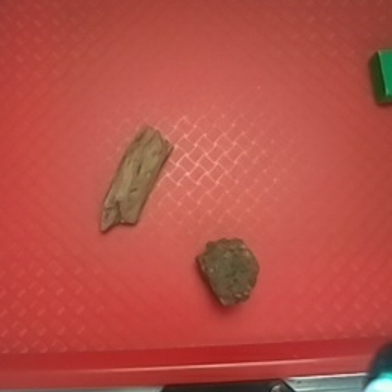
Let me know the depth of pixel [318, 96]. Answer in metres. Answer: Roughly 0.314 metres.
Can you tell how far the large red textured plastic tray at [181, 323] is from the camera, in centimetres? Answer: I'd estimate 28.6 centimetres.
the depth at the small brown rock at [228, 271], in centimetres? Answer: Roughly 28.0 centimetres.
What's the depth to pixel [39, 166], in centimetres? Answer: It's roughly 30.0 centimetres from the lens.
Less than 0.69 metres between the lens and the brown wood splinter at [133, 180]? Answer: yes
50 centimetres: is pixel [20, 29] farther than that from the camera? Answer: no
